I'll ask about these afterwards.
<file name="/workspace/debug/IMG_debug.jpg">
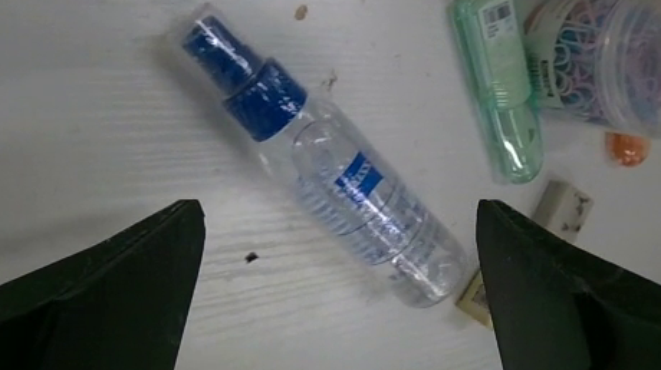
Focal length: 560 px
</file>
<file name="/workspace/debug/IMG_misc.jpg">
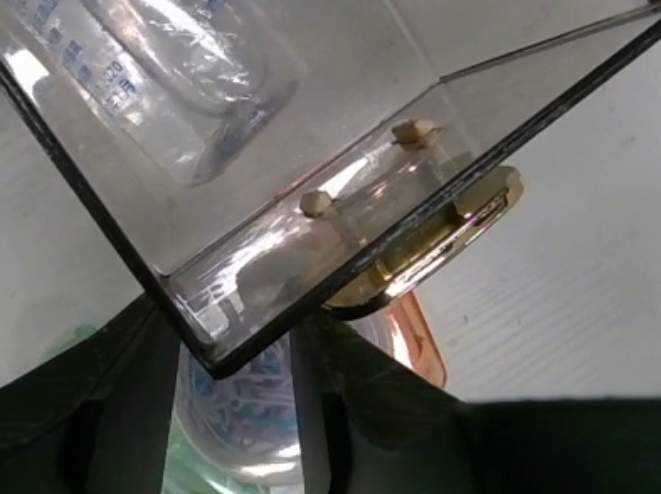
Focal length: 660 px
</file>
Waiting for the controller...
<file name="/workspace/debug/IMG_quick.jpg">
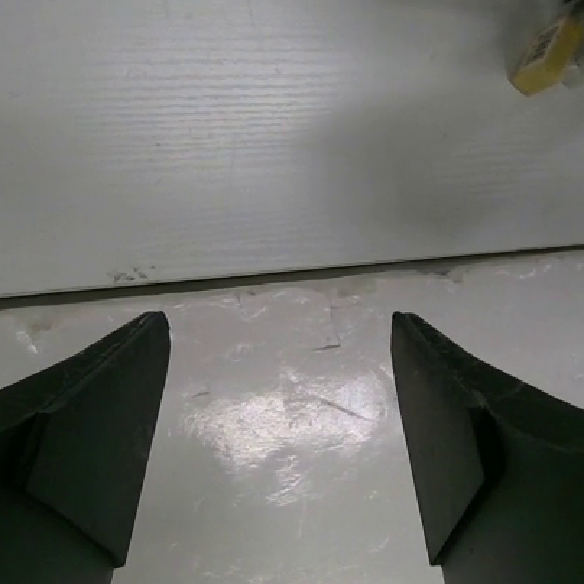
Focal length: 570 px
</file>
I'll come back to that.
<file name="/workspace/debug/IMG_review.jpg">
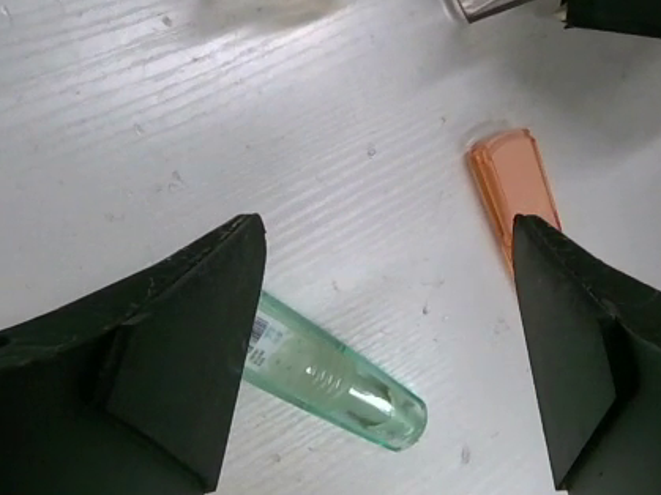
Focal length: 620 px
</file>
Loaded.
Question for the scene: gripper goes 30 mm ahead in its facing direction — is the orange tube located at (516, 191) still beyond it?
Yes.
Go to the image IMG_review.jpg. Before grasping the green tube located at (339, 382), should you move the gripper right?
No.
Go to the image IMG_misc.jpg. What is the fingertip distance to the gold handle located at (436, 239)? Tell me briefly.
It's 49 mm.
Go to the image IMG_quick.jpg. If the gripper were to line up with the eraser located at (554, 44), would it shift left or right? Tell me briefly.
Confirmed: right.
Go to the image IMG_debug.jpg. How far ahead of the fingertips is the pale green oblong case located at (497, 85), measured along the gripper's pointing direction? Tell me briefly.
Around 80 mm to go.
